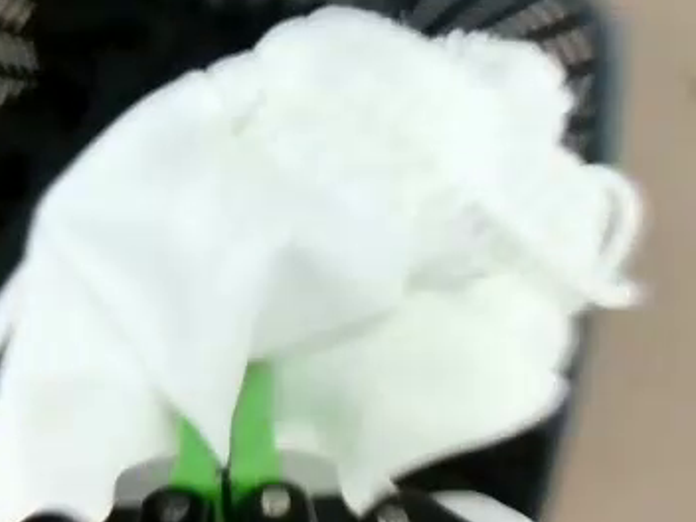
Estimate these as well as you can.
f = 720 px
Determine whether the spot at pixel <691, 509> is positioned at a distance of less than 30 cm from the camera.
no

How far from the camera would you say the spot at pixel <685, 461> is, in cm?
roughly 37.4 cm

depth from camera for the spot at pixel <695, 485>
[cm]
roughly 37.8 cm

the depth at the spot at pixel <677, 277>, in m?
roughly 0.350 m

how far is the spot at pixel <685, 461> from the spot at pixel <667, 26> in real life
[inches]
roughly 9.3 in

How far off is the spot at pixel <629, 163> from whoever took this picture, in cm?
roughly 33.7 cm

